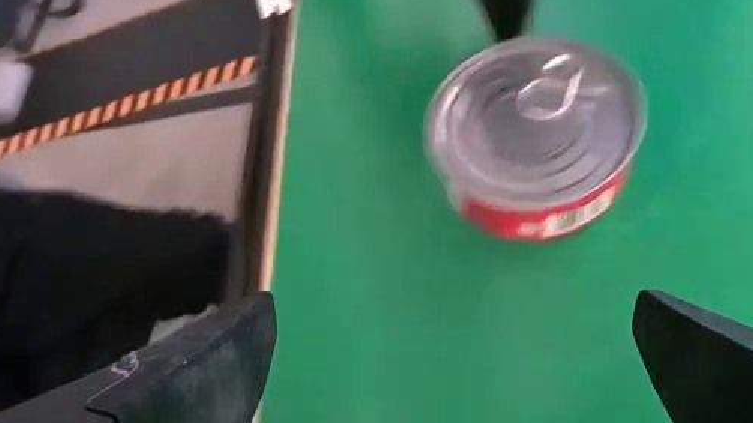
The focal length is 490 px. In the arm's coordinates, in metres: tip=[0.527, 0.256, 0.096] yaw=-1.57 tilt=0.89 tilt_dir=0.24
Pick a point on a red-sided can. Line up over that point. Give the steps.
Red-sided can: at (524, 86)
Going straight down, the gripper lands at: (518, 396)
Error right in the picture ≈ 0.018 m
Error up in the picture ≈ 0.111 m
Picture right, in the arm's axes = (cos(yaw), sin(yaw)) = (cos(-1.57), sin(-1.57)) = (0.001, -1.000)
Picture up, in the arm's axes = (-sin(yaw), cos(yaw)) = (1.000, 0.001)
Move = error right * picture right + error up * picture up = 0.018 * (0.001, -1.000) + 0.111 * (1.000, 0.001) = (0.111, -0.018) m
New position = tip + move = (0.527, 0.256) + (0.111, -0.018) = (0.638, 0.238) m
Length of the move = sqrt(0.111^2 + (-0.018)^2) = 0.112 m
Lined up before the move (within 0.02 m)? 0.112 >= 0.02, so no
